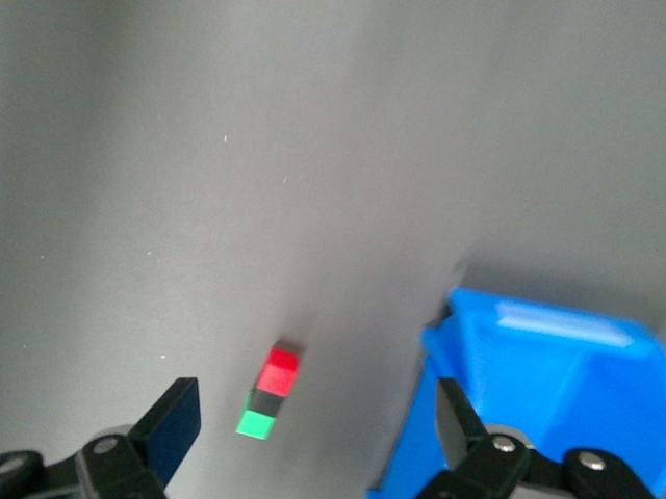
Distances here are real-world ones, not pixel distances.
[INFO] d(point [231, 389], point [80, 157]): 30.1 cm
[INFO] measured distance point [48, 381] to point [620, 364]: 65.3 cm
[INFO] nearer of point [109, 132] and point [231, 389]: point [109, 132]
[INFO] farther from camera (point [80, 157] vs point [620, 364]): point [620, 364]
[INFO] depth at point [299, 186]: 41.3 cm
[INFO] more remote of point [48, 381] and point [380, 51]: point [48, 381]
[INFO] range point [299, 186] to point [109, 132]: 18.5 cm
